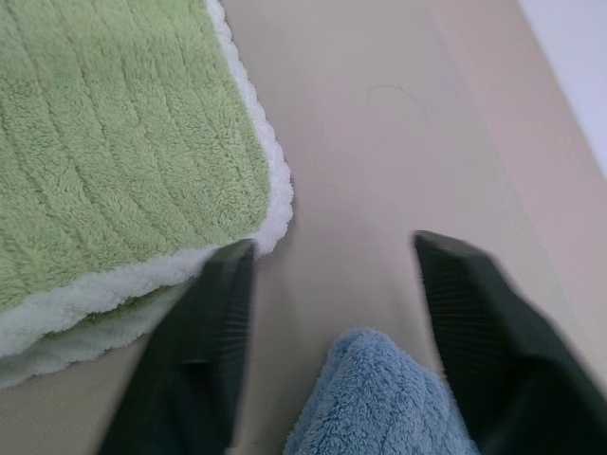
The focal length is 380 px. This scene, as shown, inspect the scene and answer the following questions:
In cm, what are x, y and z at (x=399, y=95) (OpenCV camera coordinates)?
(6.1, -7.9, 22.4)

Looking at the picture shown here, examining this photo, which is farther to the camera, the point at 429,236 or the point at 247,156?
the point at 247,156

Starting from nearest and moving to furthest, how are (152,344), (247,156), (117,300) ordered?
(152,344), (117,300), (247,156)

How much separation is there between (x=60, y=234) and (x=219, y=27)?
0.11 m

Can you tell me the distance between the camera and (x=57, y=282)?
0.320ft

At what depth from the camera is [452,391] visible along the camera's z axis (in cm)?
7.8

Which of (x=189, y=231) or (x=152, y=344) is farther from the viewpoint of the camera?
(x=189, y=231)

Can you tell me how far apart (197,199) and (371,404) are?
0.09 metres

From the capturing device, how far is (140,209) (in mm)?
113

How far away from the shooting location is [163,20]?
0.466 feet

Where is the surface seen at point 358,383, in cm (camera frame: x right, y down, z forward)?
(1.9, 4.8, 11.5)

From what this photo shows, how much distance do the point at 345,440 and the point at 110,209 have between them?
0.10m

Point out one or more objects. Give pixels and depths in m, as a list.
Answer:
- light blue towel (378, 397): 0.115 m

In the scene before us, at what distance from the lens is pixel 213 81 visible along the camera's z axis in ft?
0.48

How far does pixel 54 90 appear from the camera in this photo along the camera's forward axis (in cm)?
11.3

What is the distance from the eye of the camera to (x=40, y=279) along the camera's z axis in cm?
9.6

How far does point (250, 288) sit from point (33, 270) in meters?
0.06

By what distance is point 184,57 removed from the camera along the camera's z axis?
0.14m
